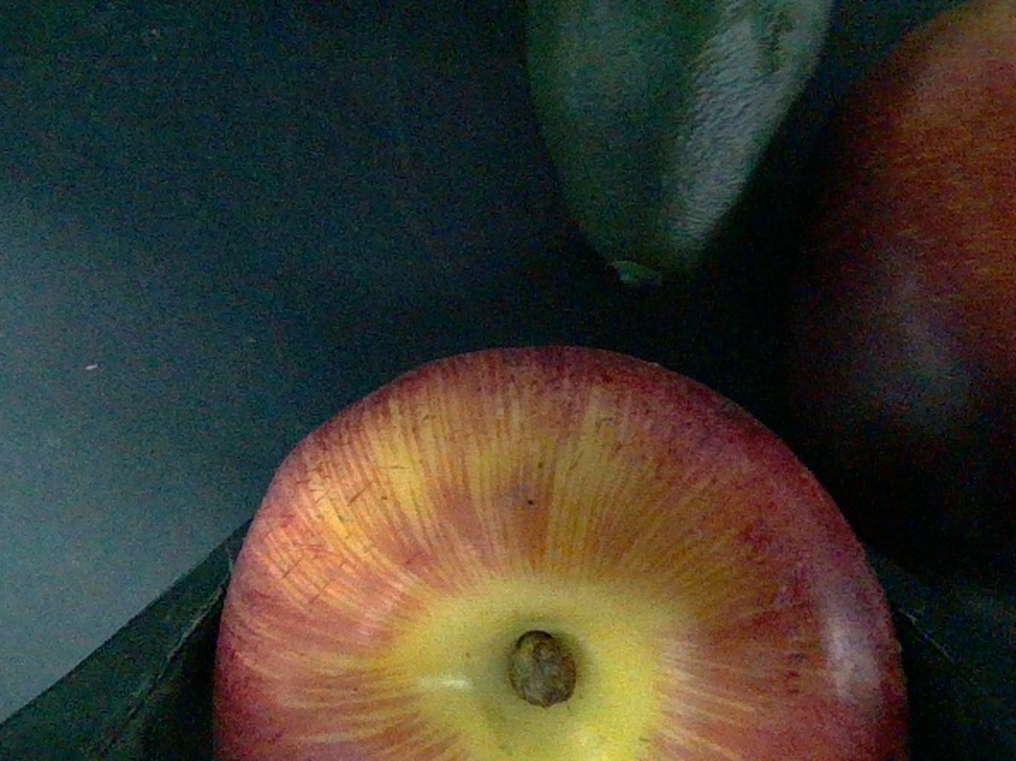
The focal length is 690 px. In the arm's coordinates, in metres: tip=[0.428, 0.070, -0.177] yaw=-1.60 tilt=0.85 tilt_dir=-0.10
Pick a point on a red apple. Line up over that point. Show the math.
Red apple: pixel (544, 567)
Where the gripper would land: (536, 541)
Error right in the picture ≈ -0.005 m
Error up in the picture ≈ -0.006 m
Picture right, in the arm's axes = (cos(yaw), sin(yaw)) = (cos(-1.60), sin(-1.60)) = (-0.029, -1.000)
Picture up, in the arm's axes = (-sin(yaw), cos(yaw)) = (1.000, -0.029)
Move = error right * picture right + error up * picture up = -0.005 * (-0.029, -1.000) + (-0.006) * (1.000, -0.029) = (-0.006, 0.005) m
Target = tip + move = (0.428, 0.070) + (-0.006, 0.005) = (0.422, 0.075) m
Distance to move = sqrt((-0.006)^2 + 0.005^2) = 0.008 m
Already lined up (within 0.02 m)? 0.008 < 0.02, so yes
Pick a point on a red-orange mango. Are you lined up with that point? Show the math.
Red-orange mango: pixel (930, 294)
Where the gripper would land: (536, 541)
Error right in the picture ≈ 0.051 m
Error up in the picture ≈ 0.032 m
Picture right, in the arm's axes = (cos(yaw), sin(yaw)) = (cos(-1.60), sin(-1.60)) = (-0.029, -1.000)
Picture up, in the arm's axes = (-sin(yaw), cos(yaw)) = (1.000, -0.029)
Move = error right * picture right + error up * picture up = 0.051 * (-0.029, -1.000) + 0.032 * (1.000, -0.029) = (0.031, -0.052) m
Target = tip + move = (0.428, 0.070) + (0.031, -0.052) = (0.459, 0.018) m
Distance to move = sqrt(0.031^2 + (-0.052)^2) = 0.061 m
Lined up (within 0.02 m)? 0.061 >= 0.02, so no
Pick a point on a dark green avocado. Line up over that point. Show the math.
Dark green avocado: pixel (673, 105)
Where the gripper would land: (536, 541)
Error right in the picture ≈ 0.016 m
Error up in the picture ≈ 0.059 m
Picture right, in the arm's axes = (cos(yaw), sin(yaw)) = (cos(-1.60), sin(-1.60)) = (-0.029, -1.000)
Picture up, in the arm's axes = (-sin(yaw), cos(yaw)) = (1.000, -0.029)
Move = error right * picture right + error up * picture up = 0.016 * (-0.029, -1.000) + 0.059 * (1.000, -0.029) = (0.059, -0.018) m
Target = tip + move = (0.428, 0.070) + (0.059, -0.018) = (0.487, 0.052) m
Distance to move = sqrt(0.059^2 + (-0.018)^2) = 0.062 m
Already lined up (within 0.02 m)? 0.062 >= 0.02, so no
